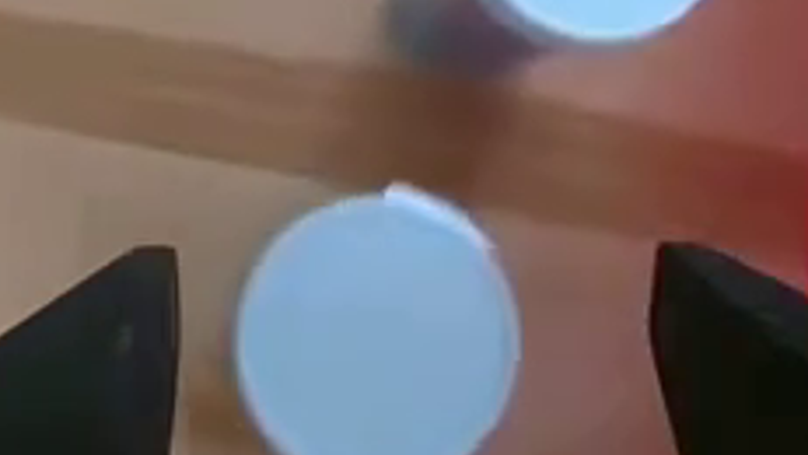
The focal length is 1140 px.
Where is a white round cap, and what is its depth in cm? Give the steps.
Pixel: (376, 302)
Edge pixels: (244, 389), (512, 299)
Apparent span = √((512 - 244)² + (389 - 299)²) = 283 px
True span ≈ 2.6 cm
Depth = focal length · true span / apparent span = 1140 · 2.6 / 283 = 10.5 cm
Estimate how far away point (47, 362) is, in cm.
7.9
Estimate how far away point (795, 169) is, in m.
0.170
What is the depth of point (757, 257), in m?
0.169
